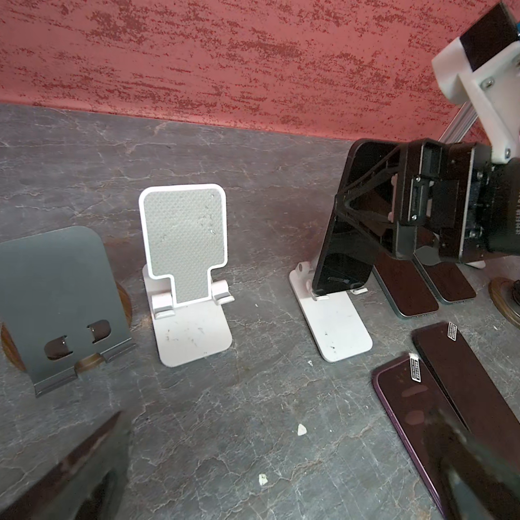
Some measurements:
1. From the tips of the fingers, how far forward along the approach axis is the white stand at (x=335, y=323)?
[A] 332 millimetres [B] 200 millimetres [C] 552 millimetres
[B]
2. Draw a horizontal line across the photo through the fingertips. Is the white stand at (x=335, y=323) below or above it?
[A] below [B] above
[B]
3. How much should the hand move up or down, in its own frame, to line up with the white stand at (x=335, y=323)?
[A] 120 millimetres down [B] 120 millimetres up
[A]
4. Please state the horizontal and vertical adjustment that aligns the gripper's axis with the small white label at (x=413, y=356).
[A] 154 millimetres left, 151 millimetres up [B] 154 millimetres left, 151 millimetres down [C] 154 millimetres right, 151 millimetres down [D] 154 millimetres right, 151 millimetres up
[C]
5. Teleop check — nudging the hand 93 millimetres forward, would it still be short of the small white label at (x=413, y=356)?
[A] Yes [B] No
[A]
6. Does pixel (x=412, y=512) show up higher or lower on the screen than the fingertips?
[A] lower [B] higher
[A]
